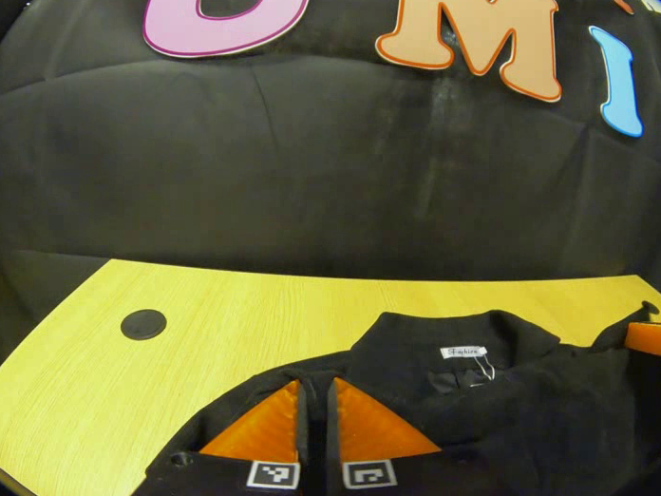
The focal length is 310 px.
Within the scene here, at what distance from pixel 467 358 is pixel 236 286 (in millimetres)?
275

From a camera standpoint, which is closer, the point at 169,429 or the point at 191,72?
the point at 169,429

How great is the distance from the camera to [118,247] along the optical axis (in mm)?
379

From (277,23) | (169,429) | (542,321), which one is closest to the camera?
(169,429)

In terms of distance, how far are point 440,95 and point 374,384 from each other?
1.259 ft

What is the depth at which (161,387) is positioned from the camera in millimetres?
187

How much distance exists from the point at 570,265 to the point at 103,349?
0.746 meters

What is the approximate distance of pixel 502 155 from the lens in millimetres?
370

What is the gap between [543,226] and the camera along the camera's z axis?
0.427m

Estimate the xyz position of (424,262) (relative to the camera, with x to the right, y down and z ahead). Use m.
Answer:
(0.142, 0.026, 0.434)

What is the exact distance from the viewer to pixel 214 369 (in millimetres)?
222

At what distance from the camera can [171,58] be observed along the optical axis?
27.9 centimetres

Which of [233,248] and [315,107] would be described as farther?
[233,248]

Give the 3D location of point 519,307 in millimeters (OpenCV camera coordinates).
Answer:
(268, 97, 359)

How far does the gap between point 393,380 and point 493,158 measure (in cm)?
35.8

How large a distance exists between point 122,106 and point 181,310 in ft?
1.059

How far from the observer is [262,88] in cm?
31.5

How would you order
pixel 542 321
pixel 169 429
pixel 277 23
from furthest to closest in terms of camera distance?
pixel 542 321, pixel 277 23, pixel 169 429

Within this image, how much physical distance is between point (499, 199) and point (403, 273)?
0.198m

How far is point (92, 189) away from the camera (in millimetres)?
337

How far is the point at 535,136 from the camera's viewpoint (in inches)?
14.09

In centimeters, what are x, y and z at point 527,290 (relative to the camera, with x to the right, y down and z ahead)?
(31.8, 7.9, 40.6)
